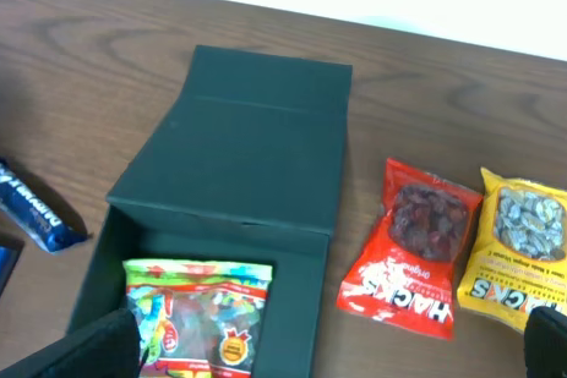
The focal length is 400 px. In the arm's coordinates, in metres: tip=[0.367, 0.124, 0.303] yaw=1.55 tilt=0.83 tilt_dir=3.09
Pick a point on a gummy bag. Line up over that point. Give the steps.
Gummy bag: pixel (195, 299)
Where the gripper would land: (315, 356)
Gap right in the picture ≈ -0.113 m
Gap up in the picture ≈ 0.049 m
Picture right, in the arm's axes = (cos(yaw), sin(yaw)) = (cos(1.55), sin(1.55)) = (0.021, 1.000)
Picture up, in the arm's axes = (-sin(yaw), cos(yaw)) = (-1.000, 0.021)
Move = gap right * picture right + gap up * picture up = -0.113 * (0.021, 1.000) + 0.049 * (-1.000, 0.021) = (-0.051, -0.112) m
Goal = tip + move = (0.367, 0.124) + (-0.051, -0.112) = (0.316, 0.012) m
Distance to move = sqrt((-0.051)^2 + (-0.112)^2) = 0.123 m
Lined up before the move (within 0.02 m)? 0.123 >= 0.02, so no
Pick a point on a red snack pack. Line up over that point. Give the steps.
Red snack pack: pixel (396, 288)
Where the gripper would land: (315, 356)
Gap right in the picture ≈ 0.078 m
Gap up in the picture ≈ 0.063 m
Picture right, in the arm's axes = (cos(yaw), sin(yaw)) = (cos(1.55), sin(1.55)) = (0.021, 1.000)
Picture up, in the arm's axes = (-sin(yaw), cos(yaw)) = (-1.000, 0.021)
Move = gap right * picture right + gap up * picture up = 0.078 * (0.021, 1.000) + 0.063 * (-1.000, 0.021) = (-0.061, 0.079) m
Goal = tip + move = (0.367, 0.124) + (-0.061, 0.079) = (0.306, 0.203) m
Distance to move = sqrt((-0.061)^2 + 0.079^2) = 0.100 m
Lined up before the move (within 0.02 m)? 0.100 >= 0.02, so no
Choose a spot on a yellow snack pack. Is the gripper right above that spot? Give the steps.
Yellow snack pack: pixel (516, 278)
Where the gripper would land: (315, 356)
Gap right in the picture ≈ 0.198 m
Gap up in the picture ≈ 0.073 m
Picture right, in the arm's axes = (cos(yaw), sin(yaw)) = (cos(1.55), sin(1.55)) = (0.021, 1.000)
Picture up, in the arm's axes = (-sin(yaw), cos(yaw)) = (-1.000, 0.021)
Move = gap right * picture right + gap up * picture up = 0.198 * (0.021, 1.000) + 0.073 * (-1.000, 0.021) = (-0.069, 0.200) m
Goal = tip + move = (0.367, 0.124) + (-0.069, 0.200) = (0.298, 0.324) m
Distance to move = sqrt((-0.069)^2 + 0.200^2) = 0.212 m
Lined up (within 0.02 m)? 0.212 >= 0.02, so no
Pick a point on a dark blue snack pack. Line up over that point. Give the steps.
Dark blue snack pack: pixel (4, 189)
Where the gripper would land: (315, 356)
Gap right in the picture ≈ -0.318 m
Gap up in the picture ≈ 0.153 m
Picture right, in the arm's axes = (cos(yaw), sin(yaw)) = (cos(1.55), sin(1.55)) = (0.021, 1.000)
Picture up, in the arm's axes = (-sin(yaw), cos(yaw)) = (-1.000, 0.021)
Move = gap right * picture right + gap up * picture up = -0.318 * (0.021, 1.000) + 0.153 * (-1.000, 0.021) = (-0.160, -0.315) m
Goal = tip + move = (0.367, 0.124) + (-0.160, -0.315) = (0.207, -0.191) m
Distance to move = sqrt((-0.160)^2 + (-0.315)^2) = 0.353 m
Lined up before the move (within 0.02 m)? 0.353 >= 0.02, so no
